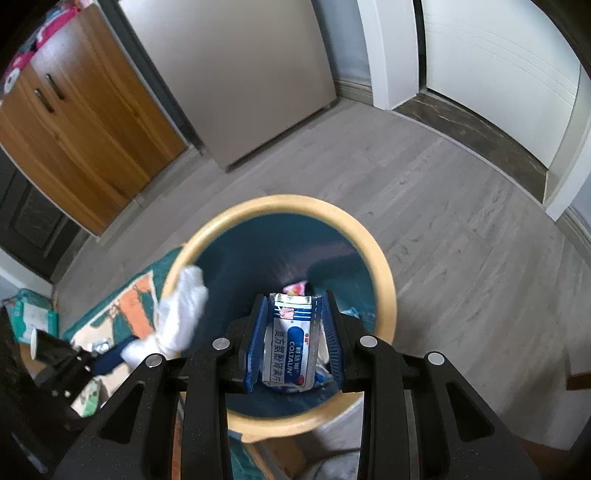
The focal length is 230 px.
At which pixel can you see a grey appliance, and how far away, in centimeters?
[244,74], 54.5 centimeters

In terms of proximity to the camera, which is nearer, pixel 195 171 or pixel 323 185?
pixel 323 185

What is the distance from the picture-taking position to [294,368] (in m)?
0.112

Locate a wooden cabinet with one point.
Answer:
[85, 122]

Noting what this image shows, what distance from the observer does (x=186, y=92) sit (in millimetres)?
488

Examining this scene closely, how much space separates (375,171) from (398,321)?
1.350 ft

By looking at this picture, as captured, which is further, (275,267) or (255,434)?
(275,267)

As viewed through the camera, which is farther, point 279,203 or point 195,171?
point 195,171

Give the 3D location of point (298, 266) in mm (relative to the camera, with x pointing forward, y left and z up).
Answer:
(367, -3, -36)

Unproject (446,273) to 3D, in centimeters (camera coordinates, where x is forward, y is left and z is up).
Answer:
(41.4, -32.7, -6.4)

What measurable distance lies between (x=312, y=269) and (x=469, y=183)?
0.535 m

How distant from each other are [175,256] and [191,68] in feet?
1.748

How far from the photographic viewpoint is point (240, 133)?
684mm

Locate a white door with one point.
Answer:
(495, 70)

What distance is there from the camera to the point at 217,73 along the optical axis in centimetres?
49.7

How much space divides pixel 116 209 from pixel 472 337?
126.7 cm

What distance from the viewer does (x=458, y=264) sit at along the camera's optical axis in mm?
414

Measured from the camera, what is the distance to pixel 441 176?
1.748 feet

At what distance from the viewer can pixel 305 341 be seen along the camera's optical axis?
11.4cm

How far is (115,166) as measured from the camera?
0.649 metres
